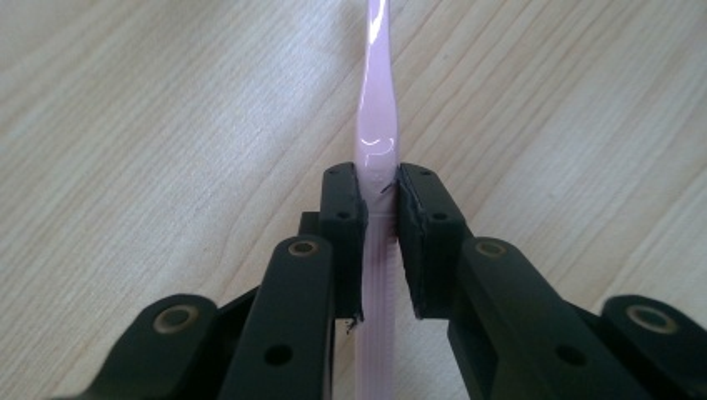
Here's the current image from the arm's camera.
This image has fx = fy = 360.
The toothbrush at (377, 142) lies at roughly 10.1 cm from the camera.
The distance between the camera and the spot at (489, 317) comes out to 6.3 cm.
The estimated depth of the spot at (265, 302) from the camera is 6.2 cm.
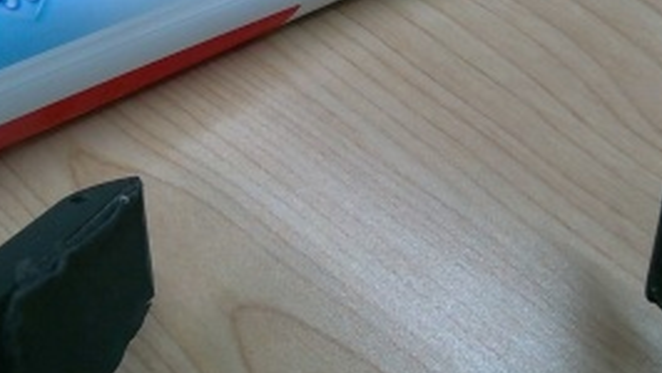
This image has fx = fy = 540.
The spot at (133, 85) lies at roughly 12.9 cm from the camera.
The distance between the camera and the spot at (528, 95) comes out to 13.1 cm.
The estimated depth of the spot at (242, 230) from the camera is 12.0 cm.
